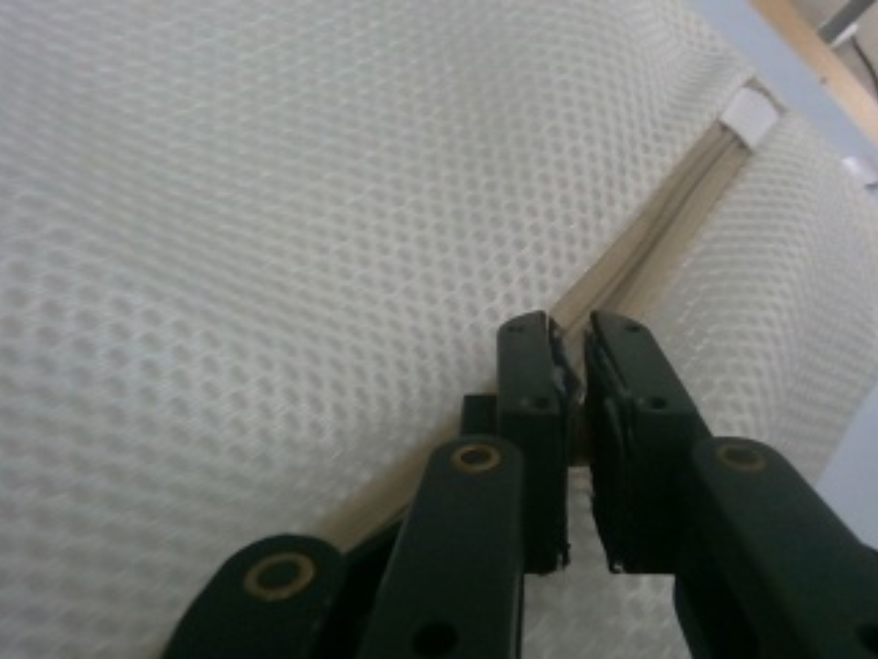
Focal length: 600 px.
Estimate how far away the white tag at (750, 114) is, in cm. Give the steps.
True span: about 1.3 cm
Edge pixels: (733, 99), (768, 130)
Span in the image = sqrt((768 - 733)^2 + (130 - 99)^2) = 47 px
Depth = focal length * true span / span in the image = 600 * 1.3 / 47 = 16.6 cm
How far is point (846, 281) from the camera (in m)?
0.156
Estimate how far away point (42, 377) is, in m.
0.088
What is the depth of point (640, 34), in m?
0.160
